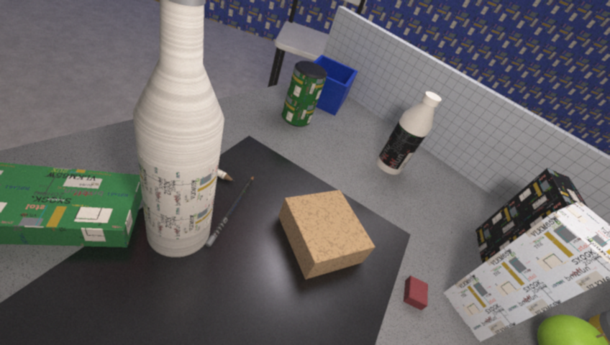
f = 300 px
Could you work out the distance between the block @ (416, 292) and the box @ (324, 233), in metres? Round it. 0.15 meters
Which is further into the scene, the box @ (324, 233) or the can @ (303, 93)? The can
Please tell me the depth of the spot at pixel (303, 187) as seen from the camera. [metres] Round it. 0.52 meters
Between the can @ (303, 93) and the pencil @ (229, 213), how far is it, in metres? Round it. 0.29 meters
